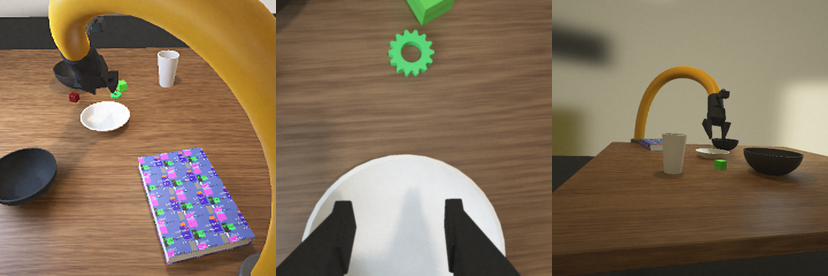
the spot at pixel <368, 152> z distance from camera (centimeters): 22.9
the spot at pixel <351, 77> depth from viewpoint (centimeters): 23.1
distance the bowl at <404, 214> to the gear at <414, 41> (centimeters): 13.1
